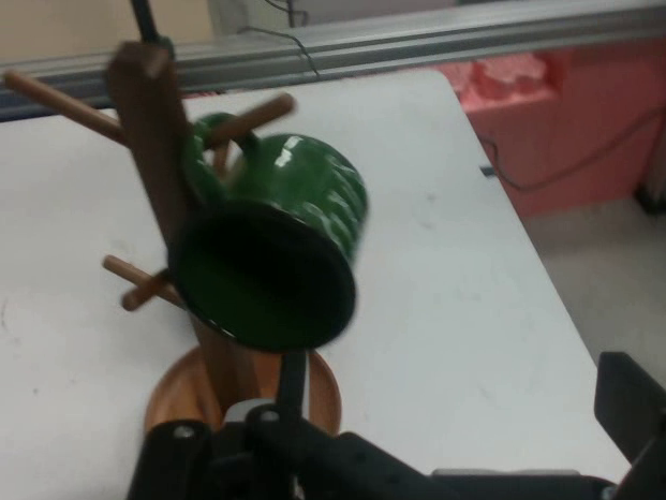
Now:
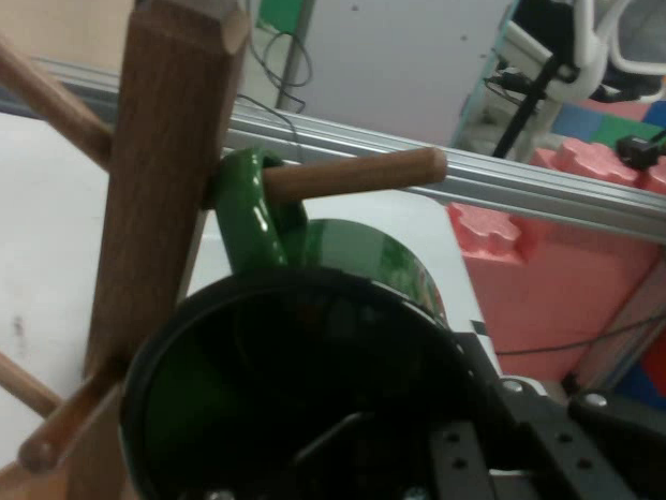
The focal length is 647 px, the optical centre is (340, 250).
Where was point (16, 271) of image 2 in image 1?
[116, 234]
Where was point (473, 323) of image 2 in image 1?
[481, 169]
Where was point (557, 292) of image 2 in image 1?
[599, 111]
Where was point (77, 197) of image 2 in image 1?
hidden
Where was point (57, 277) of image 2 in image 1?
[146, 229]
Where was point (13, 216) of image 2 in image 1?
[99, 193]
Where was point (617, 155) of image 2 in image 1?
out of view
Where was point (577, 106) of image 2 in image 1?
out of view
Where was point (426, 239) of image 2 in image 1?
[432, 109]
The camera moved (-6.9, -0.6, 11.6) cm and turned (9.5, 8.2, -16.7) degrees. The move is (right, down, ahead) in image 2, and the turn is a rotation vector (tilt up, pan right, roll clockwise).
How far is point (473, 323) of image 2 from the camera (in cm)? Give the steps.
In image 1: (481, 169)
Lens distortion: small
Without the rotation = (481, 169) rotated by (-9.5, -8.2, 16.7) degrees = (389, 306)
Shift in x = 389 - 473 = -84 px
Pixels from centre = 389 - 340 = 49 px
Depth = (focal length · move right - pixels from centre · move ahead) / shift = (647 · (-6.9) - 49 · 11.6) / (-84) = (-4464.3 - 568.4) / (-84) = -5032.7 / (-84) = 59.9 cm
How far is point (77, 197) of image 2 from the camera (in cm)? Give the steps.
In image 1: hidden, so can't triangulate
Depth ≈ 59.5 cm
